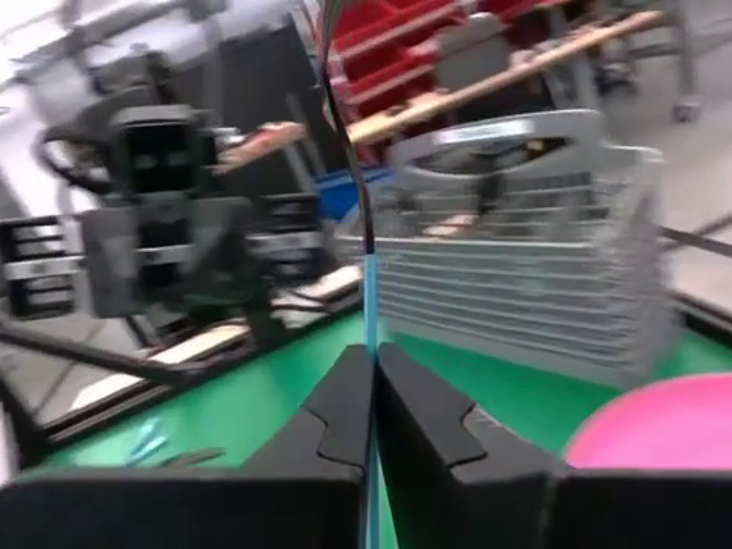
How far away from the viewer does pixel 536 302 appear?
0.41 metres

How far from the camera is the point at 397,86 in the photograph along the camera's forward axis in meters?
3.63

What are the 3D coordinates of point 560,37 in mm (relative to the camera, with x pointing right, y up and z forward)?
(1270, 1561, 3365)

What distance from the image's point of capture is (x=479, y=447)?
0.212 ft

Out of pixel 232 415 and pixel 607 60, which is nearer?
pixel 232 415

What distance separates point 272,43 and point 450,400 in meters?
4.19

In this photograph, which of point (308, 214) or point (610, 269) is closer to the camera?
point (308, 214)

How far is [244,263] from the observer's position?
10.62 inches

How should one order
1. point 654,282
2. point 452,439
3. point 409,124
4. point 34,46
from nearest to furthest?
point 452,439 < point 654,282 < point 409,124 < point 34,46

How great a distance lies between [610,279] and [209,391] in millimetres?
499

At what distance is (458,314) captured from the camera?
0.50m

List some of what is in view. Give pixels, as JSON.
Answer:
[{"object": "blue-handled utensil", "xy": [366, 305]}]

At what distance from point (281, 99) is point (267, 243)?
12.697 ft

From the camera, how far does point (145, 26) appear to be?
4.04 m

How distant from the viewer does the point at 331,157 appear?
3678mm

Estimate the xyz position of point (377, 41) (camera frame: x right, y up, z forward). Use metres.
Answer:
(0.074, 1.641, 3.508)

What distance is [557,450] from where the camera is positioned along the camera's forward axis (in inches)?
14.60

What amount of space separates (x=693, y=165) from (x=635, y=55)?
1.29m
